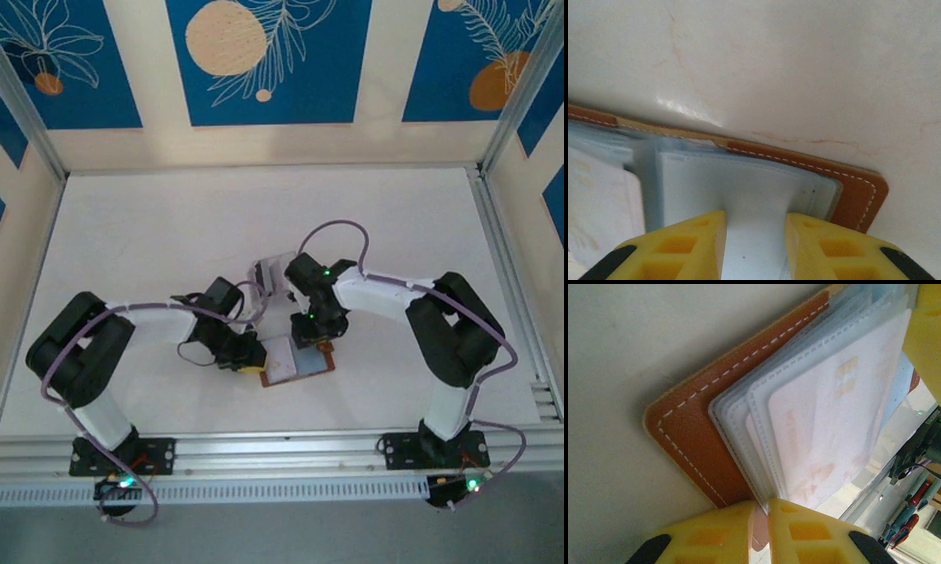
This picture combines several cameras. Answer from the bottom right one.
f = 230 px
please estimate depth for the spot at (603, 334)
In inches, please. 1.6 inches.
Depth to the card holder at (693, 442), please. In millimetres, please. Somewhere near 60 millimetres.
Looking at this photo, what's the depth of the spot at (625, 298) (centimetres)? Around 3.9 centimetres.
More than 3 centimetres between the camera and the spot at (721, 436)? yep
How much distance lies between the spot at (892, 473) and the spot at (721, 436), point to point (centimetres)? That's roughly 32.9 centimetres.
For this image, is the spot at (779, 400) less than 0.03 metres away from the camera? nope
